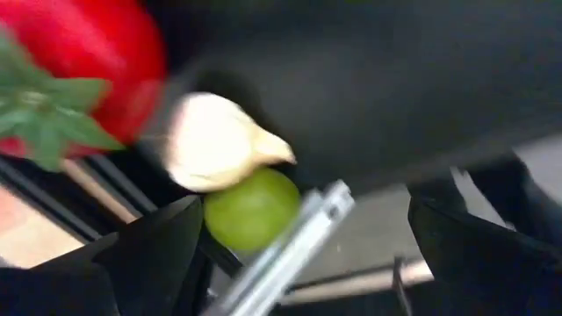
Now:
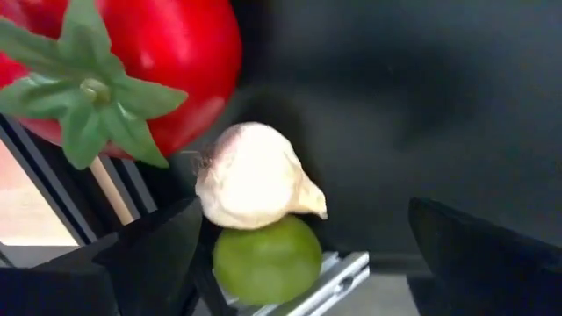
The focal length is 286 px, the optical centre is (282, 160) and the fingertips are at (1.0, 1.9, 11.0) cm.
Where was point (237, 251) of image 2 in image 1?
[222, 208]
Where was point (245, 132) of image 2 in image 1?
[189, 104]
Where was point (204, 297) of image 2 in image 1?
[217, 263]
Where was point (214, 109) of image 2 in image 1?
[148, 89]
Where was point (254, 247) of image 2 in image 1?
[236, 201]
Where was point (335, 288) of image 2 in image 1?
[325, 220]
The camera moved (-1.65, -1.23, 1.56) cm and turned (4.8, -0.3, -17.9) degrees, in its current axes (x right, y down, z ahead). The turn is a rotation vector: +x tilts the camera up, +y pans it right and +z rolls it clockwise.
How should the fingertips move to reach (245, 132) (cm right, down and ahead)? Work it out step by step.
In image 1: (189, 104)
Lens distortion: small
With the camera's turn undone = (189, 104) rotated by (-4.8, 0.3, 17.9) degrees = (210, 103)
Shift in x = 210 - 245 = -35 px
Pixels from centre = 210 - 282 = -72 px
Depth = (focal length * move right - pixels from centre * move ahead) / shift = (286 * (-1.65) - (-72) * 1.56) / (-35) = (-471.9 - (-112.32)) / (-35) = -359.58 / (-35) = 10.3 cm
Right of the camera = (x - centre x) * depth / focal length = (245 - 282) * 10.3 / 286 = -1.3 cm
Down from the camera = (y - centre y) * depth / focal length = (132 - 160) * 10.3 / 286 = -1.0 cm
From the fingertips = (right, down, depth) - fingertips = (-1.3, -1.0, 10.3) - (1.0, 1.9, 11.0) = (-2.3, -2.9, -0.7) cm
Between the fingers? no
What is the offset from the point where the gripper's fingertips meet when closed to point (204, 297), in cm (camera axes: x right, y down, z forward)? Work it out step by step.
In image 1: (217, 263)
Lens distortion: small
With the camera's turn undone = (217, 263) rotated by (-4.8, 0.3, 17.9) degrees = (183, 264)
Shift in y = 264 - 297 = -33 px
Pixels from centre = 264 - 160 = 104 px
Depth = (focal length * move down - pixels from centre * move ahead) / shift = (286 * (-1.23) - 104 * 1.56) / (-33) = (-351.78 - 162.24) / (-33) = -514.02 / (-33) = 15.6 cm
Right of the camera = (x - centre x) * depth / focal length = (204 - 282) * 15.6 / 286 = -4.3 cm
Down from the camera = (y - centre y) * depth / focal length = (297 - 160) * 15.6 / 286 = 7.5 cm
From the fingertips = (right, down, depth) - fingertips = (-4.3, 7.5, 15.6) - (1.0, 1.9, 11.0) = (-5.3, 5.6, 4.6) cm
Between the fingers? no
